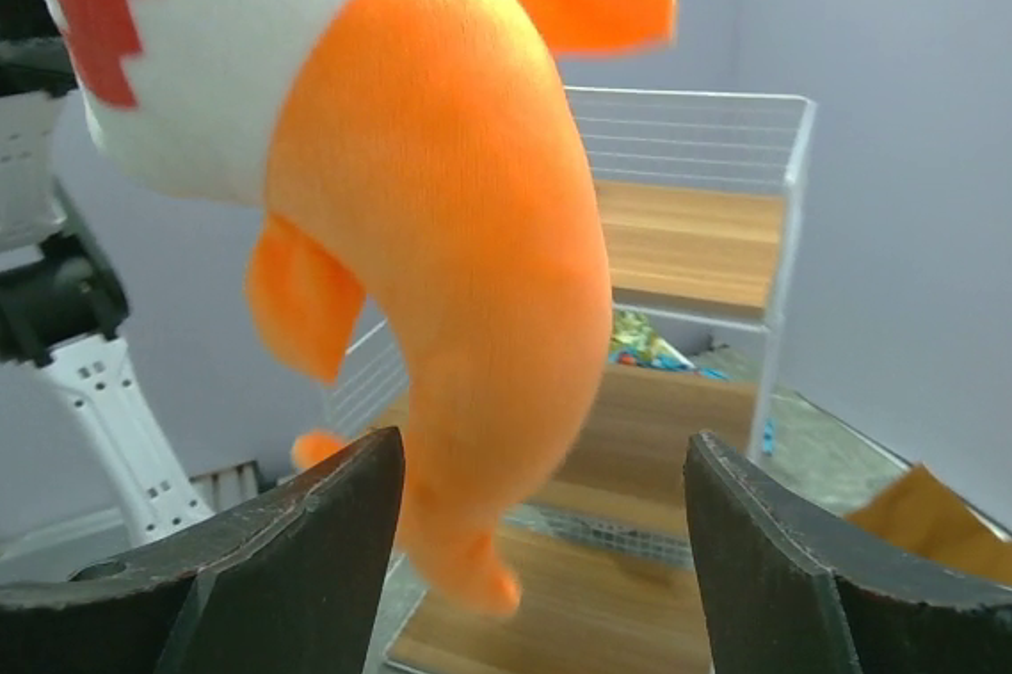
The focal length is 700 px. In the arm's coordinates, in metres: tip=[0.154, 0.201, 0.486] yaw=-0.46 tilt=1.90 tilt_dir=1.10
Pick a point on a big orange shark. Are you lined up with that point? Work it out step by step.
Big orange shark: at (360, 86)
Spot straight below the gripper: (540, 444)
Offset right in the image ≈ -0.030 m
Offset up in the image ≈ 0.015 m
Image right, in the arm's axes = (cos(yaw), sin(yaw)) = (cos(-0.46), sin(-0.46)) = (0.896, -0.444)
Image up, in the arm's axes = (-sin(yaw), cos(yaw)) = (0.444, 0.896)
Move = offset right × image right + offset up × image up = -0.030 × (0.896, -0.444) + 0.015 × (0.444, 0.896) = (-0.020, 0.027) m
Goal = tip + move = (0.154, 0.201) + (-0.020, 0.027) = (0.134, 0.228) m
Length of the move = √((-0.020)² + 0.027²) = 0.034 m
Lined up (within 0.02 m)? 0.034 ≥ 0.02, so no
